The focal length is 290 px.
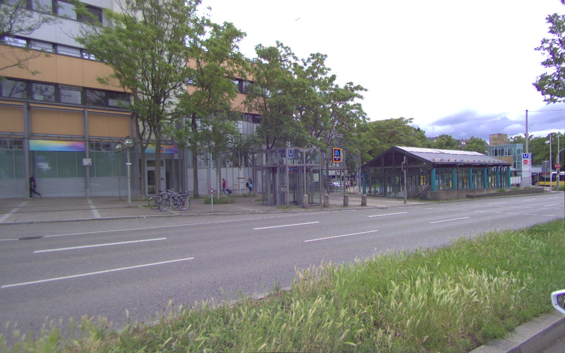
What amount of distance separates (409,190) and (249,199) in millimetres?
14319

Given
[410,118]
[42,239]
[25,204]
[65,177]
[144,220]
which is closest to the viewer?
[42,239]

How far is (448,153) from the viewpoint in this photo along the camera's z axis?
93.8 ft

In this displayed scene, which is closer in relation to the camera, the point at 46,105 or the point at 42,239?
the point at 42,239

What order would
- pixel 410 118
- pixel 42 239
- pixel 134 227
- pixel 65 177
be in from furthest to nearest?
1. pixel 410 118
2. pixel 65 177
3. pixel 134 227
4. pixel 42 239

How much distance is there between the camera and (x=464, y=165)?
27392 mm

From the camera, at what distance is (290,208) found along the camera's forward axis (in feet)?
53.2

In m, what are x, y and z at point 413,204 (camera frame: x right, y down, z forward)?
(8.21, 1.60, 18.45)

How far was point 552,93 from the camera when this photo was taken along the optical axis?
30.6 feet

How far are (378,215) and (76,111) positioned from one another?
24.0 m

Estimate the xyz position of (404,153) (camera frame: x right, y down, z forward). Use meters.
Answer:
(10.41, -2.14, 25.24)

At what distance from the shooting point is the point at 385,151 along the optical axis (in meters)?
27.7

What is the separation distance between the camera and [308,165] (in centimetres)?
1898

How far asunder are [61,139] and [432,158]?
103 feet

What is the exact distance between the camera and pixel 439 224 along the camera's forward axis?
10142 mm

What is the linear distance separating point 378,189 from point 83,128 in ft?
90.4

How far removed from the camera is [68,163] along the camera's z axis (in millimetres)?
22781

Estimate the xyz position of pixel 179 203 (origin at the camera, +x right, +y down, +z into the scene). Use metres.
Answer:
(-5.78, 1.32, 15.97)

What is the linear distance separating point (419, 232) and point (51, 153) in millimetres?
25916

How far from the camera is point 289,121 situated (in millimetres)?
20125

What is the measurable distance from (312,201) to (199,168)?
46.7 feet

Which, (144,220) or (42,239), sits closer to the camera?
(42,239)

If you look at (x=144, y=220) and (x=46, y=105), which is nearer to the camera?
(x=144, y=220)
